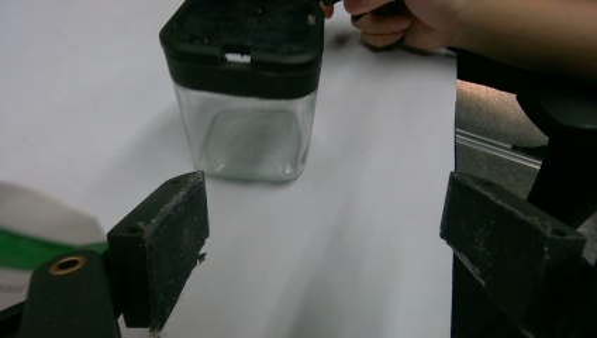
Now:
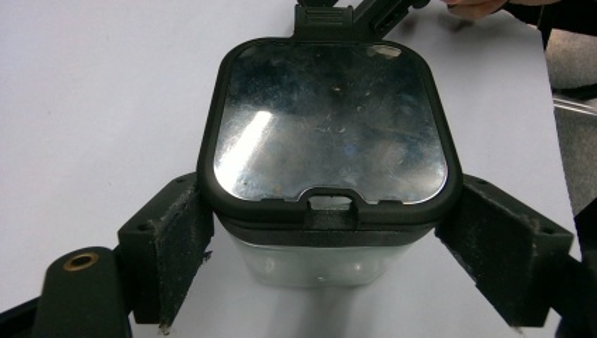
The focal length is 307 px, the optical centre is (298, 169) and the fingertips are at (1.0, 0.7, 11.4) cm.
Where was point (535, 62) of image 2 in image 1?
[445, 80]
